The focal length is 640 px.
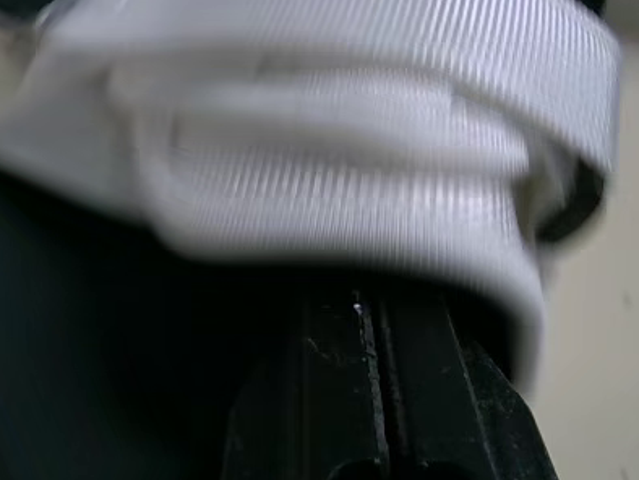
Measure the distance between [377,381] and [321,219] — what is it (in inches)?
0.69

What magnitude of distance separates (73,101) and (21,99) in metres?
0.013

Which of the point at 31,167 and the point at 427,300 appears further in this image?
the point at 31,167

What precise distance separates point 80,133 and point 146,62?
17 mm

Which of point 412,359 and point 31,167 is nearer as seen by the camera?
point 412,359

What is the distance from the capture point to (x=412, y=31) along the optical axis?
75 mm

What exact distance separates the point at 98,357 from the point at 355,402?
45 mm

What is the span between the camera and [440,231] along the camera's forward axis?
68 millimetres

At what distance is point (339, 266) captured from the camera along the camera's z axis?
71 millimetres

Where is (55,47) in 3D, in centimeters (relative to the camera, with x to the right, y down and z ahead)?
(-3.9, -2.8, 9.2)

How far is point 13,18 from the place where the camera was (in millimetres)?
142

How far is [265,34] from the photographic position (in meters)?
0.076

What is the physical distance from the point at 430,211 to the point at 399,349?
0.015 m

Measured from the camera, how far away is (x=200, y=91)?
0.252ft

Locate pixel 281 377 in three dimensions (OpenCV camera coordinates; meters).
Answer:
(-0.004, 0.014, 0.064)

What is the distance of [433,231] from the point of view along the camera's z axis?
6.7cm

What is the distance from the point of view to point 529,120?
77 millimetres

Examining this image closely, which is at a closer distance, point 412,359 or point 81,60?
point 412,359

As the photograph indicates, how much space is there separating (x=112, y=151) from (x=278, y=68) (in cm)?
2.7

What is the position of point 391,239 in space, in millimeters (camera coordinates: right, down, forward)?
(7, 0, 66)

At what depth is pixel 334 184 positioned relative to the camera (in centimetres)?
6.9
